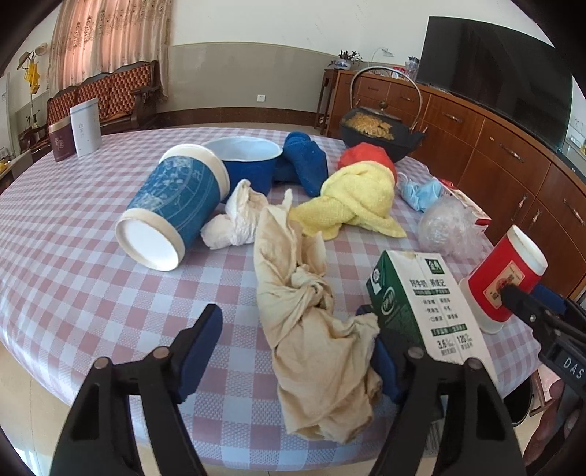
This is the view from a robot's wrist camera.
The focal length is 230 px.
Looking at this photo, what's the depth of the spot at pixel x=110, y=252 (m)? 0.149
Find which of the spot at pixel x=332, y=346 and the spot at pixel x=222, y=307 lies farther from the camera. spot at pixel x=222, y=307
So which is further, the spot at pixel x=197, y=333 or the spot at pixel x=288, y=293? spot at pixel x=288, y=293
